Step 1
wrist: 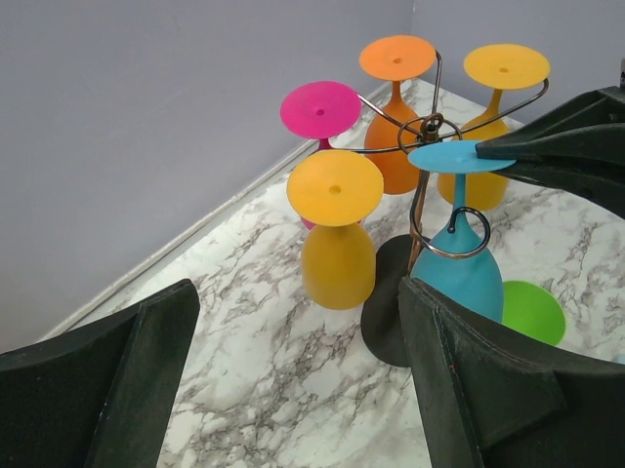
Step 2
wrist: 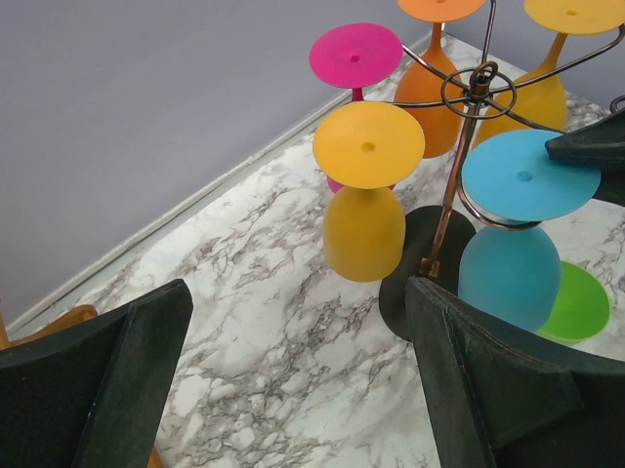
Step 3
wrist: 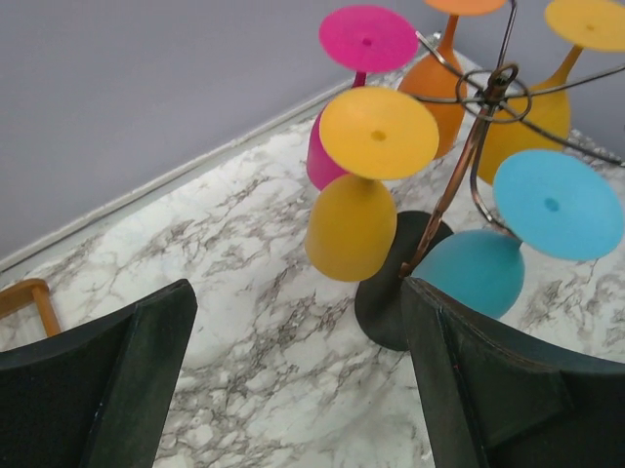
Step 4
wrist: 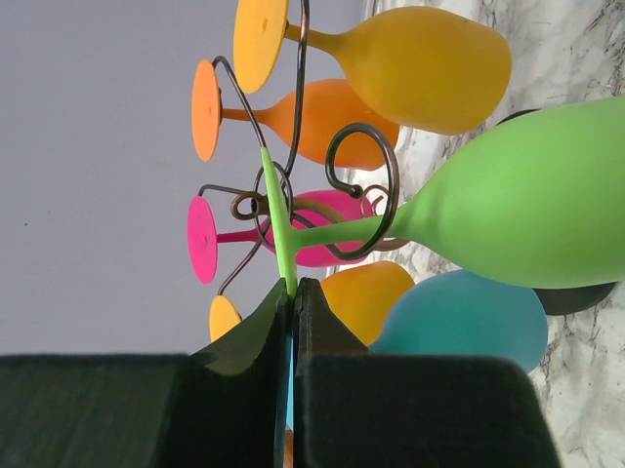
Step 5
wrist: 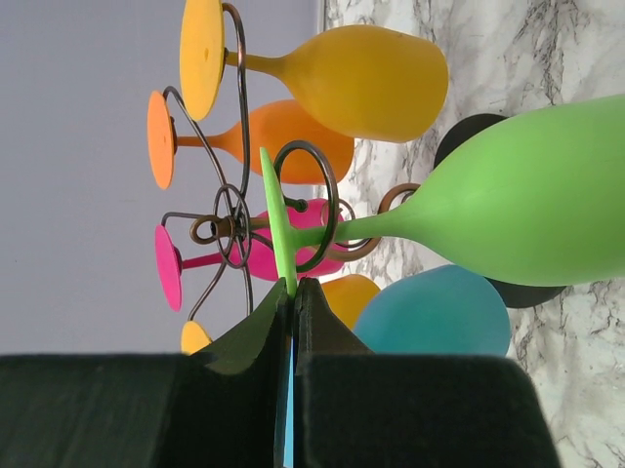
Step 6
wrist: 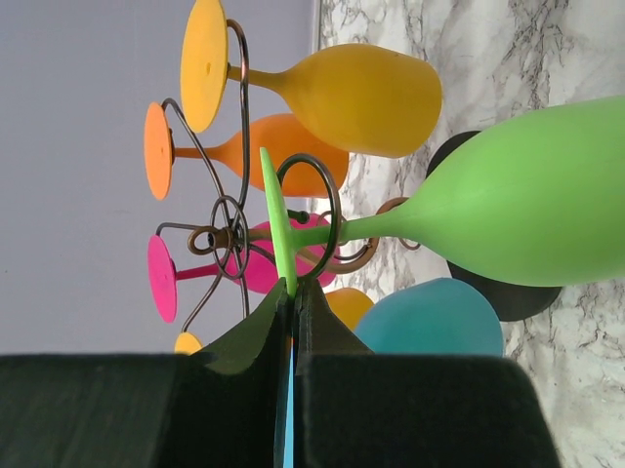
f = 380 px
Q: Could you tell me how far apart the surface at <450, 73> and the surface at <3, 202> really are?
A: 59.0 centimeters
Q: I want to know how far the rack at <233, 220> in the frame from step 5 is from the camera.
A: 25.1 centimeters
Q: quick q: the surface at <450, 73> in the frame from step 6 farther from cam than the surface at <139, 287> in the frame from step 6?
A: no
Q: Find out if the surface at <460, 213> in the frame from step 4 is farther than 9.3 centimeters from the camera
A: yes
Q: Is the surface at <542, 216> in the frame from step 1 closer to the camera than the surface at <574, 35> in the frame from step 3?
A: no
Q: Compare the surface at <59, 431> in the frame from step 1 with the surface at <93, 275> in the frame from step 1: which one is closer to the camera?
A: the surface at <59, 431> in the frame from step 1
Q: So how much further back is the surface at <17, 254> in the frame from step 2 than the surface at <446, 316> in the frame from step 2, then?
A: 43.8 centimeters
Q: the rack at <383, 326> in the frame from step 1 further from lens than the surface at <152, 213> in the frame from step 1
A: no
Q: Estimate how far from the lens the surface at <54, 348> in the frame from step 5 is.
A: 55.3 centimeters
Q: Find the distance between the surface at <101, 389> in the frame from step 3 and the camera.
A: 8.4 centimeters
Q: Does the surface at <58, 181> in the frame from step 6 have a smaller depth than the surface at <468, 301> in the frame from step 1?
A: no
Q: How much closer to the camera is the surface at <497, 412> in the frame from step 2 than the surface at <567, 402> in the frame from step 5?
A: 31.2 centimeters
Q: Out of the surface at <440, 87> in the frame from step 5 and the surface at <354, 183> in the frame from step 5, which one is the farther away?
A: the surface at <354, 183> in the frame from step 5
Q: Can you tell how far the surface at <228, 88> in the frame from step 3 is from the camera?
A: 61.2 centimeters
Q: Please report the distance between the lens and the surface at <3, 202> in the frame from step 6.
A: 48.7 centimeters
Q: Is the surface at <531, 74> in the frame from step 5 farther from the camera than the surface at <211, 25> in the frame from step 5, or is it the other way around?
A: the surface at <531, 74> in the frame from step 5
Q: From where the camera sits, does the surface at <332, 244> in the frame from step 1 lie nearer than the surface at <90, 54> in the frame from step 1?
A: yes
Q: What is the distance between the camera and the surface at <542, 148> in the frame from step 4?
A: 13.4 centimeters
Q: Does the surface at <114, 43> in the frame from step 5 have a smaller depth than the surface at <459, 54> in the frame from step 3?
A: yes
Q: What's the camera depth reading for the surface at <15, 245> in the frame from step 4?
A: 51.0 centimeters
